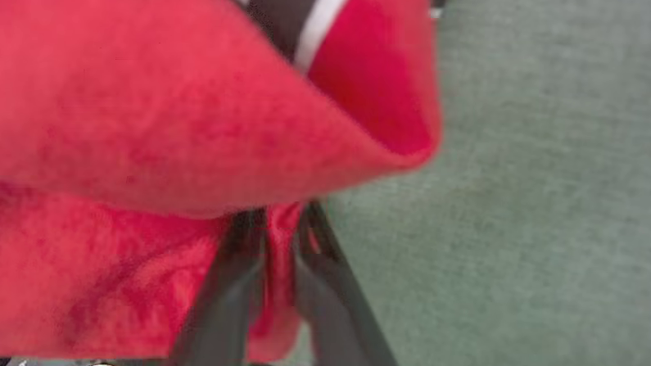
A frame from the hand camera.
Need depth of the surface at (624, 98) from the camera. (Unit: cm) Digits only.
9.9

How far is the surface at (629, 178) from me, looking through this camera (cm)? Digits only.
10.1

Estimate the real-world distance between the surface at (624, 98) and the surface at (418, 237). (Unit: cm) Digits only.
5.8

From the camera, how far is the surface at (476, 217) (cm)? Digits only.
11.0

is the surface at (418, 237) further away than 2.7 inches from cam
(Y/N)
Y

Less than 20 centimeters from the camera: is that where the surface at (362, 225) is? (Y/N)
Y

